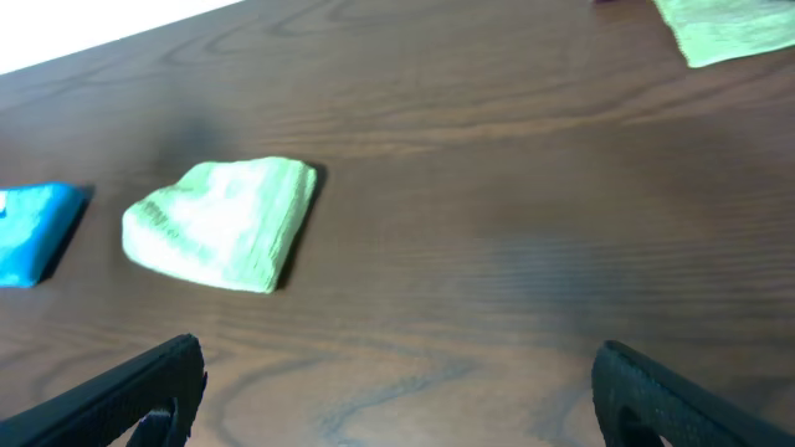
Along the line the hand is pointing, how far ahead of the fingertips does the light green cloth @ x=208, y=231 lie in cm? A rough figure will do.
23 cm

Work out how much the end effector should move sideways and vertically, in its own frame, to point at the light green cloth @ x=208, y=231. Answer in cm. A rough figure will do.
Left 16 cm, down 8 cm

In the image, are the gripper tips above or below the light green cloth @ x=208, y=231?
Below

